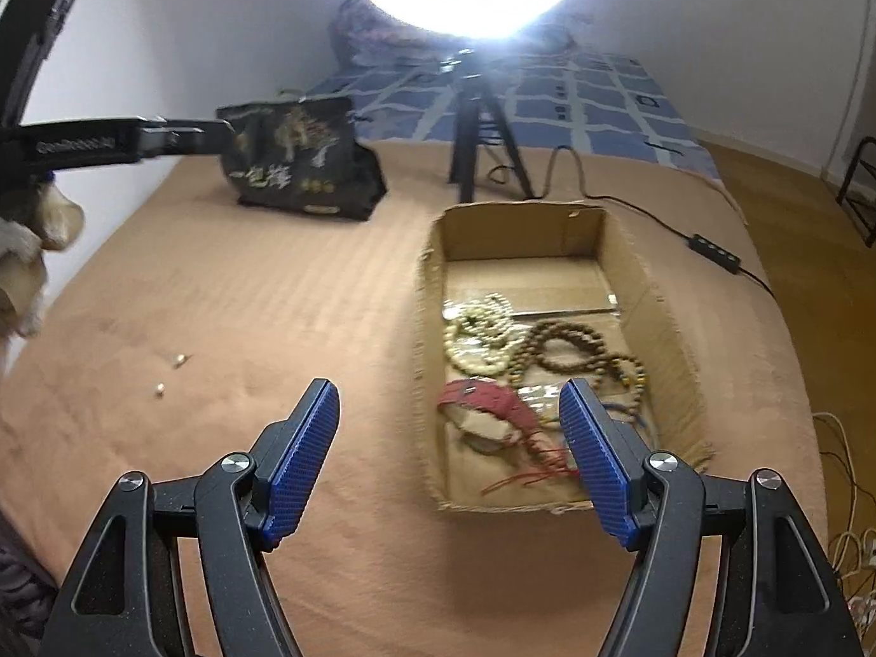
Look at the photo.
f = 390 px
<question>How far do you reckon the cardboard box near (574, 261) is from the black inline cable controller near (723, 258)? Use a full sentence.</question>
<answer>As the crow flies, the cardboard box near (574, 261) to the black inline cable controller near (723, 258) is 19.2 centimetres.</answer>
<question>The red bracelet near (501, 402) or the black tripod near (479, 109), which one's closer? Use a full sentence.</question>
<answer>Between the black tripod near (479, 109) and the red bracelet near (501, 402), the one closer to the camera is the red bracelet.</answer>
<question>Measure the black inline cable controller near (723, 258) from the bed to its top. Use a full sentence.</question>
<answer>The black inline cable controller near (723, 258) stands 1.5 centimetres high.</answer>
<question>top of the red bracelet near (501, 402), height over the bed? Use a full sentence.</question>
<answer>Measured up from the bed, the highest point of the red bracelet near (501, 402) is at 6.6 centimetres.</answer>
